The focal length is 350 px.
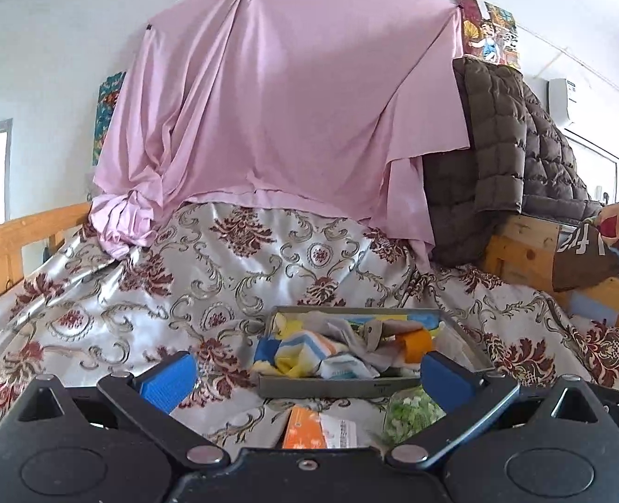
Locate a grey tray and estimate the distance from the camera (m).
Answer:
(328,386), 0.443 m

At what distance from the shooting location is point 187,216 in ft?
2.92

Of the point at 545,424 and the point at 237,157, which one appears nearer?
the point at 545,424

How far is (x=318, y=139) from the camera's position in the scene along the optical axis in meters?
1.18

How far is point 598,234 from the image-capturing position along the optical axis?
51.7cm

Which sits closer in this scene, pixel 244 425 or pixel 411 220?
pixel 244 425

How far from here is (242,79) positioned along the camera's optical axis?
1.11 meters

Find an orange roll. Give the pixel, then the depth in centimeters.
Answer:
(416, 343), 46.9 centimeters

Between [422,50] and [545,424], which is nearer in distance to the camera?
[545,424]

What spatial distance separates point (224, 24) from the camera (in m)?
1.09

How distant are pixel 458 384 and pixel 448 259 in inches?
35.60

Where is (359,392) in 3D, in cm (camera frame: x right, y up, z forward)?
(6.9, -19.2, 44.7)

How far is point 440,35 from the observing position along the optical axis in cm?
117.6

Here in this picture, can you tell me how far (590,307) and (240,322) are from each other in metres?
0.70

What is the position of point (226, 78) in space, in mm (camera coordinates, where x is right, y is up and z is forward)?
(-293, 619, 1115)

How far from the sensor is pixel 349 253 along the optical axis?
0.83 meters

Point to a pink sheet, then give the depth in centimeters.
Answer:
(286,112), 115.4 centimeters

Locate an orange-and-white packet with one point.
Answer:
(318, 429)

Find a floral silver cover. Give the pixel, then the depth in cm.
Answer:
[211,285], 69.2 cm

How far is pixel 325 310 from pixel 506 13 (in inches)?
69.65

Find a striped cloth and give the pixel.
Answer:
(304,352)

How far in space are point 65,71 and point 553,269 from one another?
1.80m

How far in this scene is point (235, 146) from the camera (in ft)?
3.71
